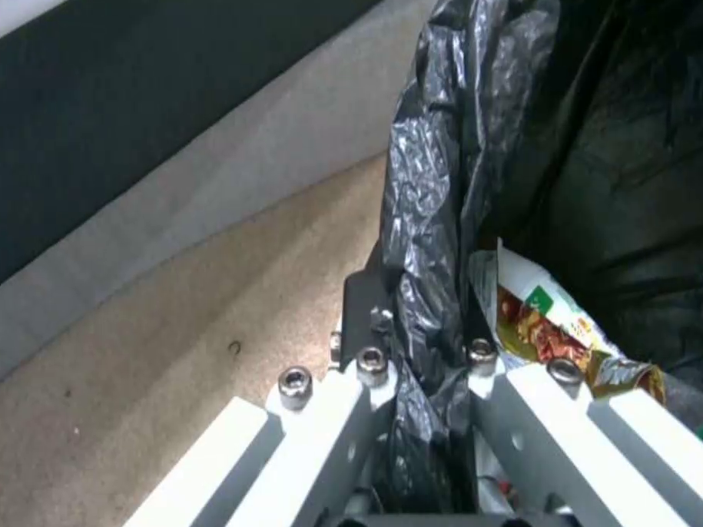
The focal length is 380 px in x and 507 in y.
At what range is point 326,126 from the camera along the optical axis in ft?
1.441

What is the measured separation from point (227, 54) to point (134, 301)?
33.5 cm

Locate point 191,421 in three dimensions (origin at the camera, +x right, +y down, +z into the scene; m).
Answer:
(-0.192, 0.142, 0.440)

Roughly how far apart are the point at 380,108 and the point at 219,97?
0.740ft

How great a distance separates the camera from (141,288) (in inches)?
20.29

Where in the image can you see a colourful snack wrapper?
(555,329)

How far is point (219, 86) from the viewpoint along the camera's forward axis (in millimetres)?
304

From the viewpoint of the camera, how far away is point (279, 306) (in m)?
0.478

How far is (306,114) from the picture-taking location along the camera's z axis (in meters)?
0.414

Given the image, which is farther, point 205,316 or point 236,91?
point 205,316

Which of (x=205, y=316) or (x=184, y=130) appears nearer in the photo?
(x=184, y=130)

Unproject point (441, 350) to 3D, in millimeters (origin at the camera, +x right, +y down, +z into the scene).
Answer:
(23, 17, 98)

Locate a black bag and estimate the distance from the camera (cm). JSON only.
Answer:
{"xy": [429, 183], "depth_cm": 10.6}

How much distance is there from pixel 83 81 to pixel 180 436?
1.032 feet

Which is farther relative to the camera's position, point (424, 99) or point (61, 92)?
point (61, 92)

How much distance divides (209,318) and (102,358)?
0.484 ft

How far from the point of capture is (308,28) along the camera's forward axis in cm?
34.1

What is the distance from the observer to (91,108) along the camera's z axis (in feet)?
0.811

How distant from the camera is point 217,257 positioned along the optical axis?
1.669 ft
